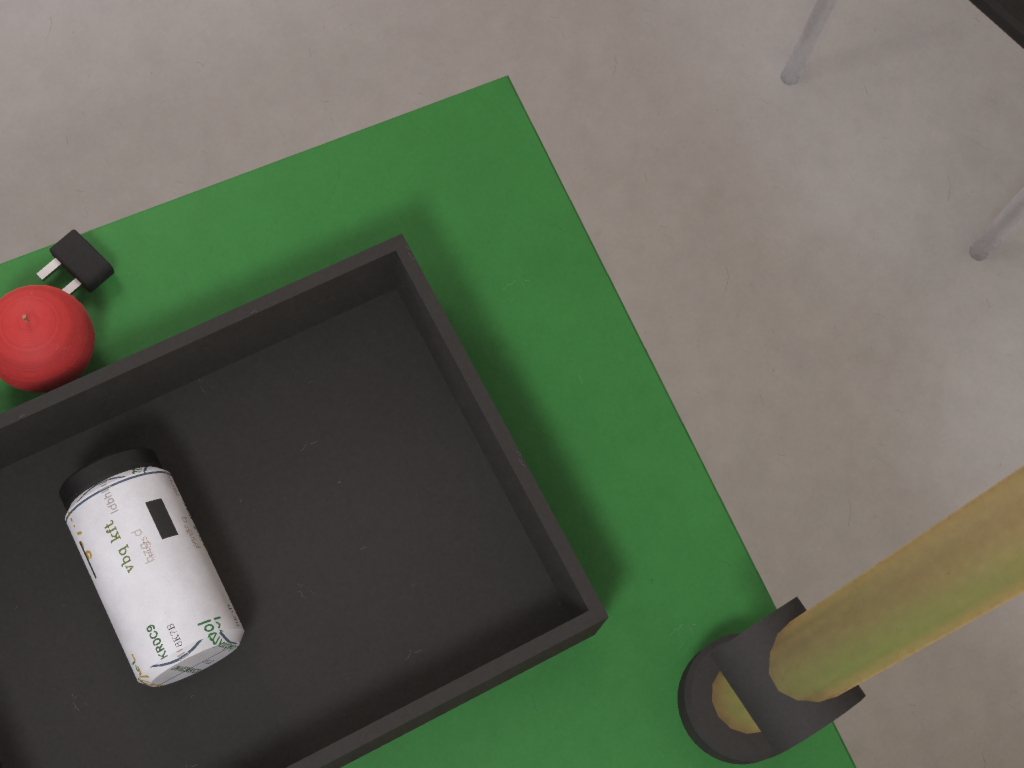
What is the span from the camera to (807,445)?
210.5cm

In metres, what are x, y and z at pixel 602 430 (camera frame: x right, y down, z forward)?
(0.066, 0.034, 1.106)

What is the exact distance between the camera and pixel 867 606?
0.800 m

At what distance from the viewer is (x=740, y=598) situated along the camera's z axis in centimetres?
107.5

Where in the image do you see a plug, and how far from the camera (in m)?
[78,263], 1.100 m

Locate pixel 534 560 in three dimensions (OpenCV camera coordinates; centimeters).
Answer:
(1.6, 12.4, 107.0)

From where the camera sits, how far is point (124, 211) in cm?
214.3

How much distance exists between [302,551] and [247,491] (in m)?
0.058

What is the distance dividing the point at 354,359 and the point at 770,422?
1.112 m

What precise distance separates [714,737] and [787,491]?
1.104 metres

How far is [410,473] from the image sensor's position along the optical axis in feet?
3.555

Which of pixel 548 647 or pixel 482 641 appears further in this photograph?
pixel 482 641

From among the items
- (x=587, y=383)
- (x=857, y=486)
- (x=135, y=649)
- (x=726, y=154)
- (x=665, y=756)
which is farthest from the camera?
(x=726, y=154)

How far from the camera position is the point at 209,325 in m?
1.032

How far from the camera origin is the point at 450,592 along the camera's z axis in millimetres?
1059

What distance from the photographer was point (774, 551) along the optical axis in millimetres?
2056

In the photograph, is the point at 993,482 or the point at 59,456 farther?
the point at 993,482

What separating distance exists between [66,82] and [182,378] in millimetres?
1267
